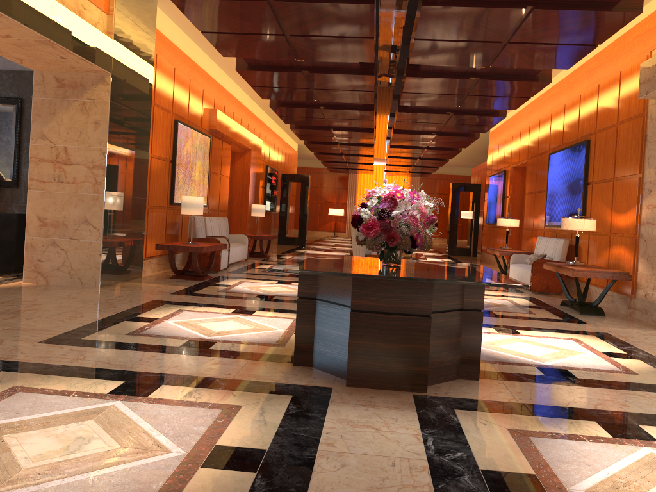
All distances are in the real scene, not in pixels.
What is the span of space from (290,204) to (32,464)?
21367 mm

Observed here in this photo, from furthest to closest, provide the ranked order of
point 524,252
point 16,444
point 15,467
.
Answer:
point 524,252 > point 16,444 > point 15,467

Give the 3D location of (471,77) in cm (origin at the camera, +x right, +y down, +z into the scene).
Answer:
(216, -221, 858)

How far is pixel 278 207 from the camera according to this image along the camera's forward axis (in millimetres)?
20663

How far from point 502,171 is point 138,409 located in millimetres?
13692

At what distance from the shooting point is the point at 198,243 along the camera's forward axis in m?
9.16

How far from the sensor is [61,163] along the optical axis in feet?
23.9

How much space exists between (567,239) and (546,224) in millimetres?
1134

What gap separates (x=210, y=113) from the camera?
11.7 meters

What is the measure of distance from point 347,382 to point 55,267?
5.17 meters

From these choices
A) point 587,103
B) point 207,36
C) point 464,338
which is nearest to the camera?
point 464,338

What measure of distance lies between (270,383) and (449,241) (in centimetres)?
1647

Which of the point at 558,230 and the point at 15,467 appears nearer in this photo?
the point at 15,467

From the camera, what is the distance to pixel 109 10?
7214mm

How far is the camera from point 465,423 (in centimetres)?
311

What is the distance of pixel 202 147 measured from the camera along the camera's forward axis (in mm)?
11110

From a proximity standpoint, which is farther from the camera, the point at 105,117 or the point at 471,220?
the point at 471,220

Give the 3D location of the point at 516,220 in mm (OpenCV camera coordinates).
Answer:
(3942, -68, 11862)

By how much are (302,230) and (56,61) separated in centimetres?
1352

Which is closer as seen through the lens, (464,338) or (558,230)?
(464,338)

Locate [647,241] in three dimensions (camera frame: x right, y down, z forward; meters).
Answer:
(4.05, 0.24, 7.20)

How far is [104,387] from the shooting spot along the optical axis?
132 inches

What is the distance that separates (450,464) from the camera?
8.42ft
